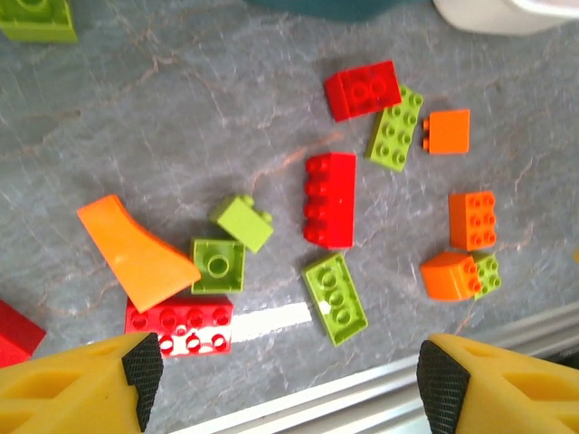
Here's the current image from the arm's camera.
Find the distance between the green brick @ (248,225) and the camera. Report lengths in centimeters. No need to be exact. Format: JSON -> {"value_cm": 21}
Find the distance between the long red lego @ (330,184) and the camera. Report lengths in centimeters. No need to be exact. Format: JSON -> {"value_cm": 23}
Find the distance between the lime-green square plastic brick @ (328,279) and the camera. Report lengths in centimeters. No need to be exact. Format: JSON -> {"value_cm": 26}
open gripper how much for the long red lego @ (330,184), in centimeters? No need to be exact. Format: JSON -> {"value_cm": 3}
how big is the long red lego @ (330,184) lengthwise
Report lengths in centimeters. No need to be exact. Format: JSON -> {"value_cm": 6}
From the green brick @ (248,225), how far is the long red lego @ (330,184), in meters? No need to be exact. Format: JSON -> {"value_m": 0.06}
